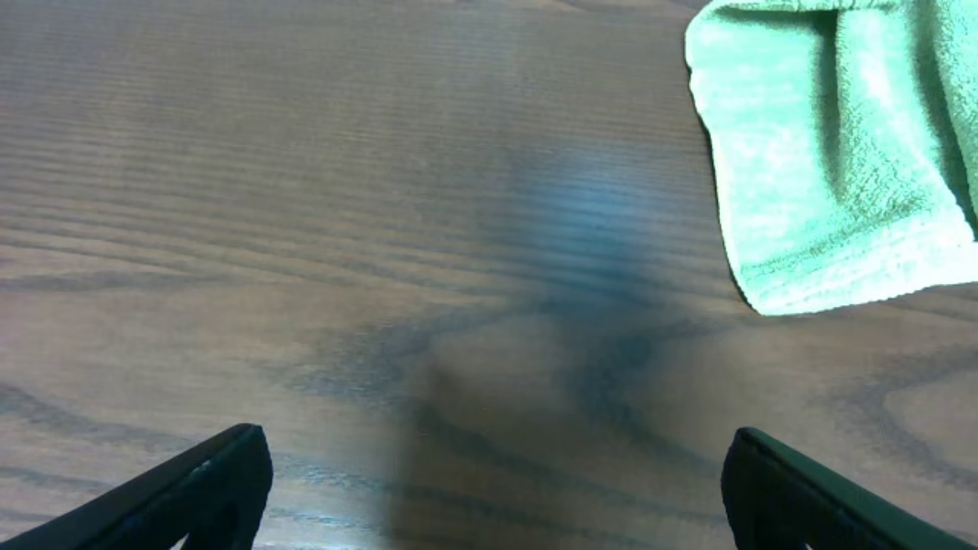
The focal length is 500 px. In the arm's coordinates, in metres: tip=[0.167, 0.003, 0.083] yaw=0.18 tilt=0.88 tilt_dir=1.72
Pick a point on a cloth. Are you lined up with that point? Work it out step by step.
Cloth: pixel (833, 81)
Where the gripper would land if lowered straight down: (480, 475)
Offset right in the picture ≈ 0.186 m
Offset up in the picture ≈ 0.197 m
Picture right, in the arm's axes = (cos(yaw), sin(yaw)) = (cos(0.18), sin(0.18)) = (0.984, 0.179)
Picture up, in the arm's axes = (-sin(yaw), cos(yaw)) = (-0.179, 0.984)
Move = offset right * picture right + offset up * picture up = 0.186 * (0.984, 0.179) + 0.197 * (-0.179, 0.984) = (0.148, 0.227) m
Target = tip + move = (0.167, 0.003) + (0.148, 0.227) = (0.315, 0.230) m
Length of the move = sqrt(0.148^2 + 0.227^2) = 0.271 m
Lined up (within 0.02 m)? 0.271 >= 0.02, so no
